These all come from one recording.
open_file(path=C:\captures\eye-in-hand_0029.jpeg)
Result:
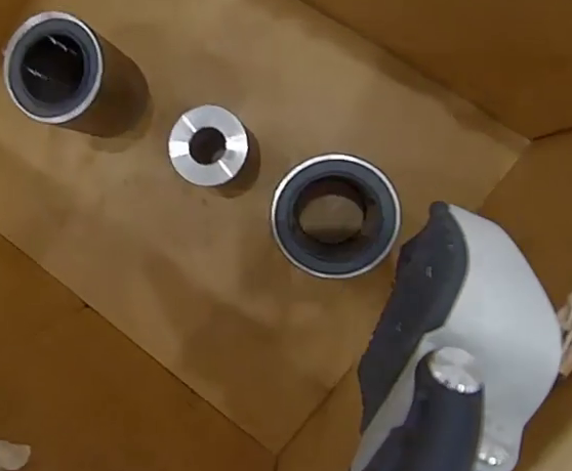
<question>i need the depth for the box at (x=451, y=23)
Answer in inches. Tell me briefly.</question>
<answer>Somewhere near 8 inches.</answer>
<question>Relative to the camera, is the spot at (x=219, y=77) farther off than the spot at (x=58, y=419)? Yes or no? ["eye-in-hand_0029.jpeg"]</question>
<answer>yes</answer>
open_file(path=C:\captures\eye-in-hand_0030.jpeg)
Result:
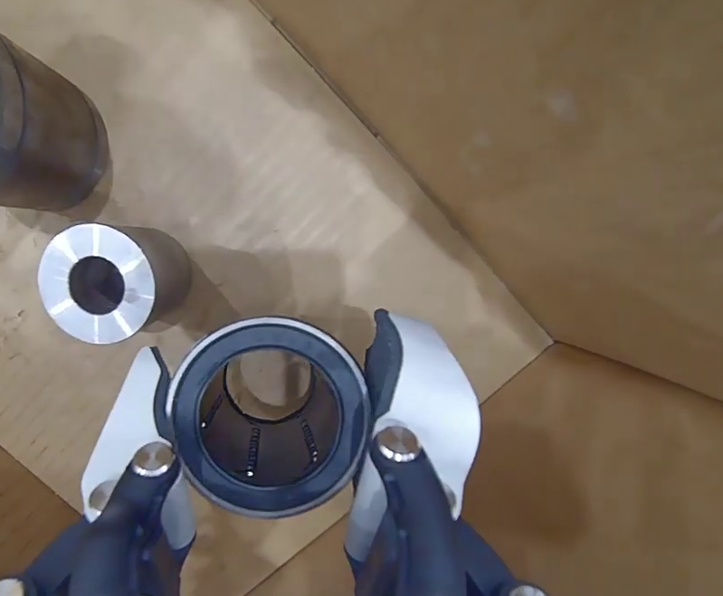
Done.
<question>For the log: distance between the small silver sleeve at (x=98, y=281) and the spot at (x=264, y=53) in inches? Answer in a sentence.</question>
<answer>The distance is about 4 inches.</answer>
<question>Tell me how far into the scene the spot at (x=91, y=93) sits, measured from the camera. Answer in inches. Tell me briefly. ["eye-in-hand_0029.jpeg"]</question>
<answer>About 8 inches from the camera.</answer>
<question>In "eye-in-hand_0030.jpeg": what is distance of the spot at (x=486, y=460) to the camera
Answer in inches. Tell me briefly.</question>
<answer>Maybe 7 inches.</answer>
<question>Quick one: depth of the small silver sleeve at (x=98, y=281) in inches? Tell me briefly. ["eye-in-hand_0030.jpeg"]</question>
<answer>About 5 inches.</answer>
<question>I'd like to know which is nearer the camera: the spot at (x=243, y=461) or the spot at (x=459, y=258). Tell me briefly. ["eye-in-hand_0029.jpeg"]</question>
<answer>Should be the spot at (x=459, y=258).</answer>
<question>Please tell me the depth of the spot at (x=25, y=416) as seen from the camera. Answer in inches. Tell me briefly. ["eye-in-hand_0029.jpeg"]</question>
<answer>7 inches.</answer>
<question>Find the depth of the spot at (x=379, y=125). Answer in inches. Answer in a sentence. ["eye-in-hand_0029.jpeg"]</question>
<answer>I'd estimate 11 inches.</answer>
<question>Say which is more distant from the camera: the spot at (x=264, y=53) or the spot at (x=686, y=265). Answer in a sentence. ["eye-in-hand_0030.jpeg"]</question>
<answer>My answer is the spot at (x=264, y=53).</answer>
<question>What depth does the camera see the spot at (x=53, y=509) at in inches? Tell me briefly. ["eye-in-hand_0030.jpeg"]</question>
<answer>Close to 7 inches.</answer>
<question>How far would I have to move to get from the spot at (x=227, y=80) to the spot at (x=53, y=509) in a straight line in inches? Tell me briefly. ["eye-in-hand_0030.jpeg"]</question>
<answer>Best guess: 8 inches.</answer>
